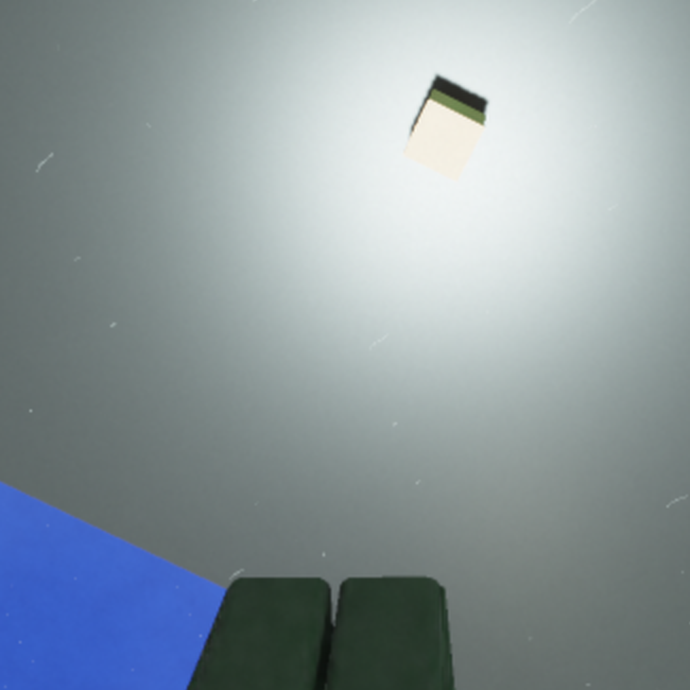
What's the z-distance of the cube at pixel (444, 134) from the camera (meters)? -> 0.345m
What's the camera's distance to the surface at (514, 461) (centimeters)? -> 44.9cm
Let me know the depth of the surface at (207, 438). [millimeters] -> 477mm
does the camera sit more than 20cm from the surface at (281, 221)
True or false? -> True
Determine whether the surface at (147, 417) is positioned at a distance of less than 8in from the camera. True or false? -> False
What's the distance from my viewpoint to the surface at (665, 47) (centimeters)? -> 33.7cm
